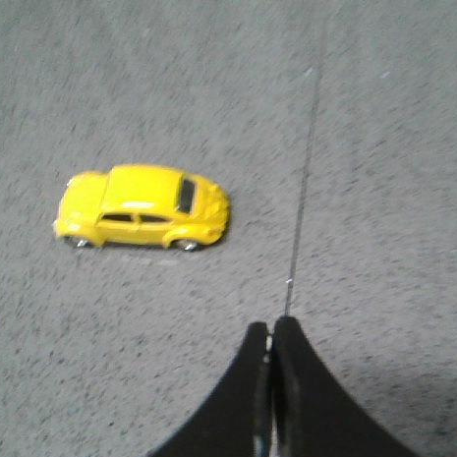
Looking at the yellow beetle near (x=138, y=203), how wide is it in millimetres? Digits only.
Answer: 49
